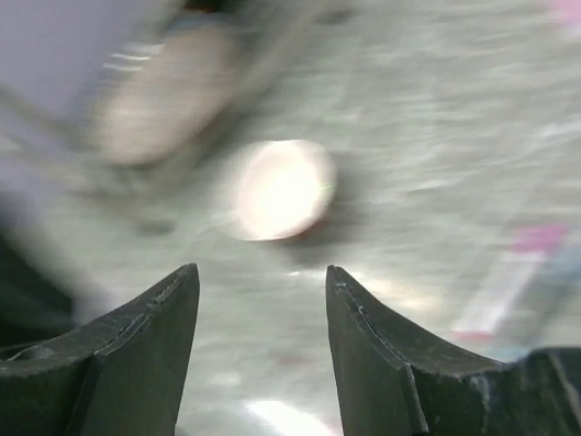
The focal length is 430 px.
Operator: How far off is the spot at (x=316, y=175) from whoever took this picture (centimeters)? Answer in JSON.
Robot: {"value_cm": 45.9}
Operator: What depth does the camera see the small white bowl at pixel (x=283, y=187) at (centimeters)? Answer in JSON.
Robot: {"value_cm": 49.8}
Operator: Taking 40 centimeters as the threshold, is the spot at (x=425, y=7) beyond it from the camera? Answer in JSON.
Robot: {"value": true}
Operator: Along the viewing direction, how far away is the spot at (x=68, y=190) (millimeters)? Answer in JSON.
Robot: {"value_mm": 709}
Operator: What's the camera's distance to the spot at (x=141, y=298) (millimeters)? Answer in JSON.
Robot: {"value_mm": 109}
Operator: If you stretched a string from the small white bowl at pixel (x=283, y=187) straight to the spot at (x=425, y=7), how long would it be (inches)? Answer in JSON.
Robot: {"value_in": 11.0}
